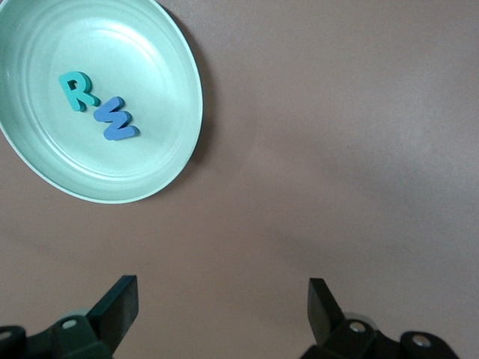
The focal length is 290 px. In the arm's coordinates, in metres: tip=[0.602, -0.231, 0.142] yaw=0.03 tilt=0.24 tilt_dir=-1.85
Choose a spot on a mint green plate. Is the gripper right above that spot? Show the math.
Mint green plate: at (125, 43)
Where the gripper would land: (242, 198)
Gap right in the image ~ -0.102 m
Gap up in the image ~ 0.151 m
Image right, in the arm's axes = (cos(yaw), sin(yaw)) = (cos(0.03), sin(0.03)) = (1.000, 0.030)
Image up, in the arm's axes = (-sin(yaw), cos(yaw)) = (-0.030, 1.000)
Move = gap right * image right + gap up * image up = -0.102 * (1.000, 0.030) + 0.151 * (-0.030, 1.000) = (-0.107, 0.148) m
New position = tip + move = (0.602, -0.231) + (-0.107, 0.148) = (0.495, -0.083) m
Distance to move = sqrt((-0.107)**2 + 0.148**2) = 0.183 m
Lined up (within 0.02 m)? 0.183 >= 0.02, so no
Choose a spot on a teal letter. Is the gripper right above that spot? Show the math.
Teal letter: at (75, 82)
Where the gripper would land: (242, 198)
Gap right in the image ~ -0.155 m
Gap up in the image ~ 0.119 m
Image right, in the arm's axes = (cos(yaw), sin(yaw)) = (cos(0.03), sin(0.03)) = (1.000, 0.030)
Image up, in the arm's axes = (-sin(yaw), cos(yaw)) = (-0.030, 1.000)
Move = gap right * image right + gap up * image up = -0.155 * (1.000, 0.030) + 0.119 * (-0.030, 1.000) = (-0.159, 0.114) m
New position = tip + move = (0.602, -0.231) + (-0.159, 0.114) = (0.443, -0.117) m
Distance to move = sqrt((-0.159)**2 + 0.114**2) = 0.196 m
Lined up (within 0.02 m)? 0.196 >= 0.02, so no
